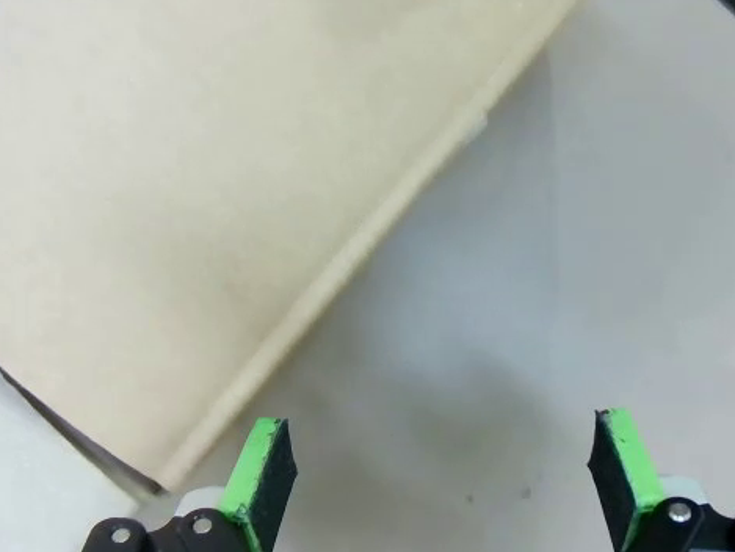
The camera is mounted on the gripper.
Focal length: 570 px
the surface at (533, 538) depth value (cm): 23
depth to the surface at (641, 348) (cm): 23
distance the surface at (412, 497) to the surface at (641, 348) (cm): 12
the surface at (485, 535) depth estimate (cm): 23
Distance (the surface at (485, 535), the surface at (547, 134)) (cm): 18
range to the surface at (547, 134) (cm): 24
range the surface at (420, 315) to the surface at (666, 372) (cm): 11
estimated depth of the surface at (666, 372) (cm): 23
